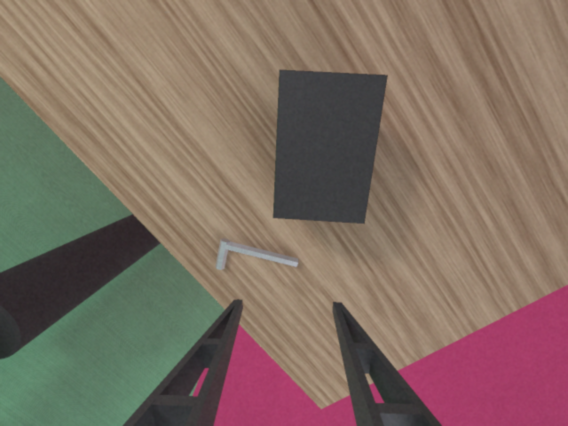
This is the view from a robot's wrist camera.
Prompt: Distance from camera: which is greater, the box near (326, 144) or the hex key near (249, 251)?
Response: the hex key

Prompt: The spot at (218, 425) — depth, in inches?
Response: 61.4 in

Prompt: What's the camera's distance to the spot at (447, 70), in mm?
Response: 192 mm

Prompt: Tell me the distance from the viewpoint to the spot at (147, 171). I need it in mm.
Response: 225 mm

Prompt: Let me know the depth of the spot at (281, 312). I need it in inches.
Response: 10.4 in

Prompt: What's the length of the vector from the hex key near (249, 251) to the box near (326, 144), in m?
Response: 0.136 m

